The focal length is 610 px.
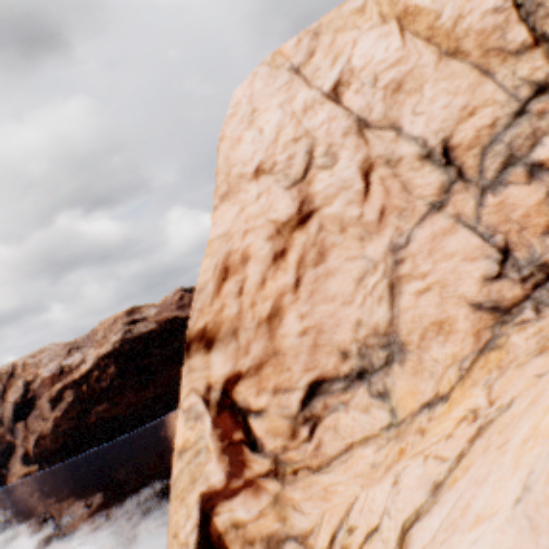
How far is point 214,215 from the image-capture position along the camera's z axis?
43388 mm

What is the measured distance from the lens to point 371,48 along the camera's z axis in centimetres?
3781

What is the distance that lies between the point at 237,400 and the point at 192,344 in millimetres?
4796

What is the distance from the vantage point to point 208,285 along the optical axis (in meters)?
40.4

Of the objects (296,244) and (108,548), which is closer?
(296,244)

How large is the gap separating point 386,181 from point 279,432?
15617mm

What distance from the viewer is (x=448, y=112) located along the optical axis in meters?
33.0

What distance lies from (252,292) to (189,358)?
565 cm

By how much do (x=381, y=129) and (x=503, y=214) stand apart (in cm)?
956

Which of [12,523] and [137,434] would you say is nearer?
[12,523]

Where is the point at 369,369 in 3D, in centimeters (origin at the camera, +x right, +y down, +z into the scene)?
(516, 483, 3423)

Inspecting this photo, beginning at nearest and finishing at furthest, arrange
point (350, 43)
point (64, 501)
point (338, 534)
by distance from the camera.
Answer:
point (338, 534) → point (350, 43) → point (64, 501)

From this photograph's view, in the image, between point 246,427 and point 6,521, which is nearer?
point 246,427

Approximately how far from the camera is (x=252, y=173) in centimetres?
4172

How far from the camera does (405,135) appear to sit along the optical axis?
35.2 m

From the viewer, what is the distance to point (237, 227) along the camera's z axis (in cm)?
4072

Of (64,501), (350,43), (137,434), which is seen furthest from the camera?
(137,434)

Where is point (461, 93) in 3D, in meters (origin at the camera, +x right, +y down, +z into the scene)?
(10.28, -10.07, 32.44)

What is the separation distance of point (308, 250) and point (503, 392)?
50.8 feet

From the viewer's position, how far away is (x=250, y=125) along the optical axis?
4263cm

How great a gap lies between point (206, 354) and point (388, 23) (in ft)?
77.2

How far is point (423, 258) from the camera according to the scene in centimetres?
3296

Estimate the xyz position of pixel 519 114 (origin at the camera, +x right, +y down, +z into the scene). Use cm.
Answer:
(1247, -829, 3026)
